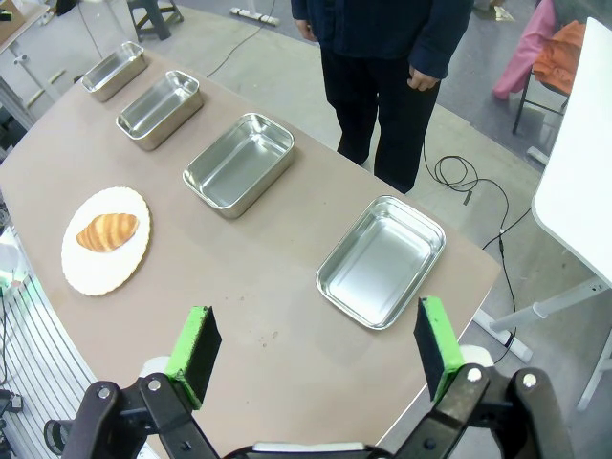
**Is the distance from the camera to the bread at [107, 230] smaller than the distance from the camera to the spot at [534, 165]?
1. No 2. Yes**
2.

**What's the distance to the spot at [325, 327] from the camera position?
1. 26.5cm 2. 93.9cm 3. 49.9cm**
3.

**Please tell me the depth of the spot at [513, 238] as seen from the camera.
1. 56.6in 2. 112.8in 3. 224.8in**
1.

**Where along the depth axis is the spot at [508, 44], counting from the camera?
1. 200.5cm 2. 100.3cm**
1.

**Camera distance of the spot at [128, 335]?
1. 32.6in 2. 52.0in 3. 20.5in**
3.

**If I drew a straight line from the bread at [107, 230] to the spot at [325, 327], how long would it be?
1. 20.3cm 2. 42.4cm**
2.

